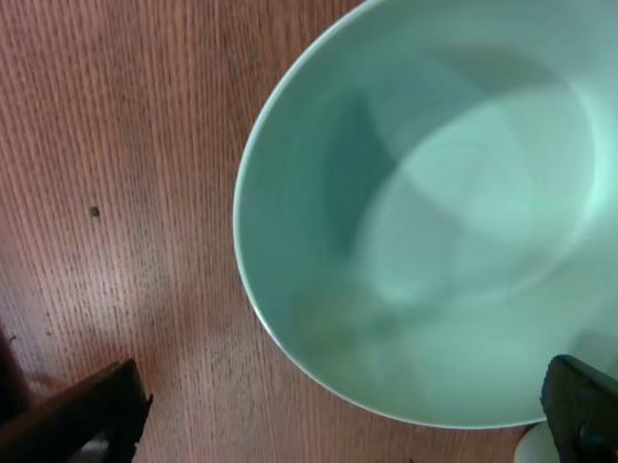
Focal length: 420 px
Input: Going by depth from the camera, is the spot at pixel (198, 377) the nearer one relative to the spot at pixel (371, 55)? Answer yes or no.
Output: no
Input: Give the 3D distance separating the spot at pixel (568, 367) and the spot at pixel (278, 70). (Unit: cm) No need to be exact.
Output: 11
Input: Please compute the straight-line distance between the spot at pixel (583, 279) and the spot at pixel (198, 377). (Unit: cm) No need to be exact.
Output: 16
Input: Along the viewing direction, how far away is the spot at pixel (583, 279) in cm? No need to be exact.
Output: 13
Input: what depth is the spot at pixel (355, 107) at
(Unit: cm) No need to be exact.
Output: 13
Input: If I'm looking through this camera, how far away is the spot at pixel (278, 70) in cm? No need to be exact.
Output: 13
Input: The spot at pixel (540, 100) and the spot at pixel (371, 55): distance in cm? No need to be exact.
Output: 5
